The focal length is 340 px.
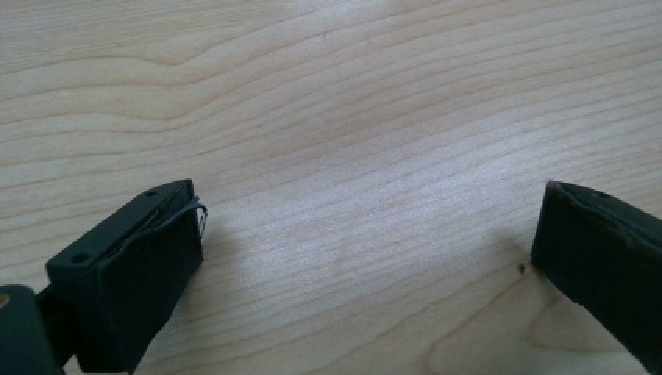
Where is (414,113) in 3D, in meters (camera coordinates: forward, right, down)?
(0.115, 0.028, -0.025)

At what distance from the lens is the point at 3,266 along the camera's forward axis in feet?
0.29

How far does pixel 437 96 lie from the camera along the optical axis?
0.12 m

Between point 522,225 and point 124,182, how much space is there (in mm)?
120

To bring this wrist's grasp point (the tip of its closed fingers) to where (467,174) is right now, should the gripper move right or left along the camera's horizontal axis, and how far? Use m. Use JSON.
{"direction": "right", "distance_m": 0.033}

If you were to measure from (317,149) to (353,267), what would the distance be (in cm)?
3.9

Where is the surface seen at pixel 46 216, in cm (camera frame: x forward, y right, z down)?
(9.5, -8.1, 0.8)

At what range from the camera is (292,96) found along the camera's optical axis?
11.7 centimetres

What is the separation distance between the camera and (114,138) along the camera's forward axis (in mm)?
108

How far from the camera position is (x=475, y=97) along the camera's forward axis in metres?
0.12

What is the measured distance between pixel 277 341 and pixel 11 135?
0.11 meters

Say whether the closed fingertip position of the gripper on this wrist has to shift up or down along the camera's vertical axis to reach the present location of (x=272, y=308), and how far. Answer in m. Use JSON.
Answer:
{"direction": "down", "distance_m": 0.025}

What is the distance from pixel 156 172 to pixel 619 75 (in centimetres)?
16.3

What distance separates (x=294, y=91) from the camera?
4.63 inches

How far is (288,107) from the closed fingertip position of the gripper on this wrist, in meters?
0.04

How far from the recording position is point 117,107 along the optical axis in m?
0.11

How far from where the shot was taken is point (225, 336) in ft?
0.28

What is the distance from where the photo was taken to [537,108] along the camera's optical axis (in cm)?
11.6

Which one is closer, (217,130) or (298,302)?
(298,302)

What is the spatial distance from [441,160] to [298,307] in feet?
0.20

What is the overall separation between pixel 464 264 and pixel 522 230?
0.070 feet

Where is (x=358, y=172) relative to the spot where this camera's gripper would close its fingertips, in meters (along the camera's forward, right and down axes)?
(-0.007, -0.001, -0.012)

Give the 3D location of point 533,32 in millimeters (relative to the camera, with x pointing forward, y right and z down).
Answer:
(129, 77, -60)

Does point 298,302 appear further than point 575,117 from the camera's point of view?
No
